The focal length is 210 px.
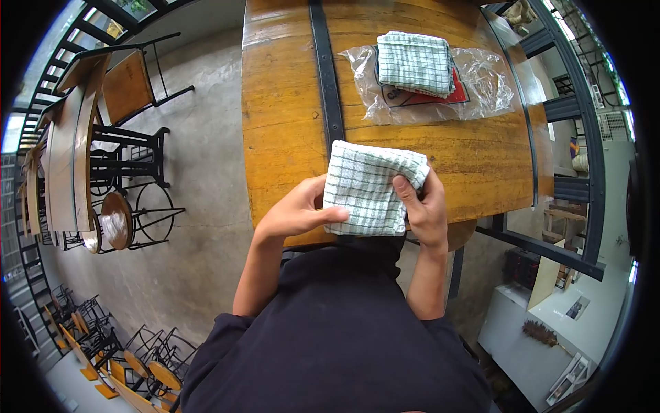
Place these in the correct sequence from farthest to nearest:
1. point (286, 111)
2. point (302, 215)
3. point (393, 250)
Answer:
1. point (393, 250)
2. point (286, 111)
3. point (302, 215)

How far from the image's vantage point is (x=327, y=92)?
330 millimetres

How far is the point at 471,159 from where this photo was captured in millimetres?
353

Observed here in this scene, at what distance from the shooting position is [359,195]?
0.846 ft

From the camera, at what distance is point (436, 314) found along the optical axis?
0.33 m

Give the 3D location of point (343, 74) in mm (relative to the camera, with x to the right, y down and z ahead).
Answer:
(40, -248, 335)

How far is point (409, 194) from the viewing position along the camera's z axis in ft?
0.77

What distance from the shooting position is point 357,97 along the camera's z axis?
13.37 inches

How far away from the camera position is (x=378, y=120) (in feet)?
1.09

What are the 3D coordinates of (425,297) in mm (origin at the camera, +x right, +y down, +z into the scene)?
(184, 160, 321)

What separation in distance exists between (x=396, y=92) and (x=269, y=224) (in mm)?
316

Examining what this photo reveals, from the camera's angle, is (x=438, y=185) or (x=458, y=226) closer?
(x=438, y=185)

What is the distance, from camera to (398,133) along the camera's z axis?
346 millimetres

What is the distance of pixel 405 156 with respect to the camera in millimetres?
217

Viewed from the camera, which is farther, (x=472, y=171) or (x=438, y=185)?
(x=472, y=171)

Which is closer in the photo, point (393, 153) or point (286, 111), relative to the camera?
point (393, 153)

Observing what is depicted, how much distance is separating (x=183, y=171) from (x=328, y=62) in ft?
3.84

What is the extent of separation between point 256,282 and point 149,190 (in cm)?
131.9

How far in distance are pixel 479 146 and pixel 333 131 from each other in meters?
0.32

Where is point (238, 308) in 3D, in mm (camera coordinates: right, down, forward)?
(-161, 192, 351)

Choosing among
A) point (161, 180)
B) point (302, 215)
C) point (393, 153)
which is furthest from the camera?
point (161, 180)

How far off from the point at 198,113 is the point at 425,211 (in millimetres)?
1368

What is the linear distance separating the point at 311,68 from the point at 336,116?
114 millimetres
